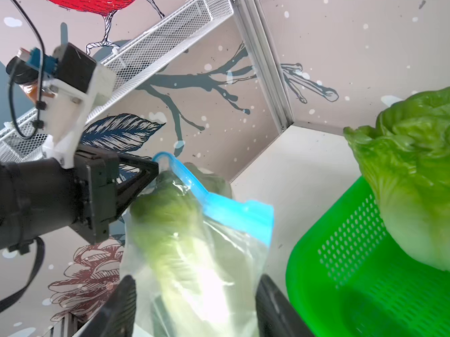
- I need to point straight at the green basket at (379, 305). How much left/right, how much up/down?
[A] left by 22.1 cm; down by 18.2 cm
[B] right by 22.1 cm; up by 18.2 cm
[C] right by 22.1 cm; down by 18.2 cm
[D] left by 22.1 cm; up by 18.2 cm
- [C] right by 22.1 cm; down by 18.2 cm
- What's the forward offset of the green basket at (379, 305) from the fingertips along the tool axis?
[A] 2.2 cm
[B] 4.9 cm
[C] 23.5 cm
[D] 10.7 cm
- [D] 10.7 cm
